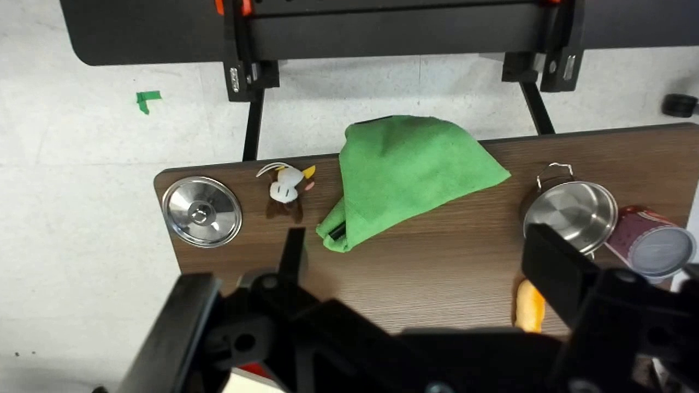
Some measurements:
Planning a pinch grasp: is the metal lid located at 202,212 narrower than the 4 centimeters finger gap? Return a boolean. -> false
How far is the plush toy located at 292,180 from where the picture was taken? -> The camera is 45.1 centimeters from the plush toy located at 292,180.
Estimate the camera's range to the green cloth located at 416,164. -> 42.8 centimeters from the camera.
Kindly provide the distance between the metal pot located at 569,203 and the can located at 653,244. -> Somewhere around 9.0 centimeters.
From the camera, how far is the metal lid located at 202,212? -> Roughly 49.8 centimeters from the viewpoint.
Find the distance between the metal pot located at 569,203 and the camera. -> Estimated at 44.2 centimeters.
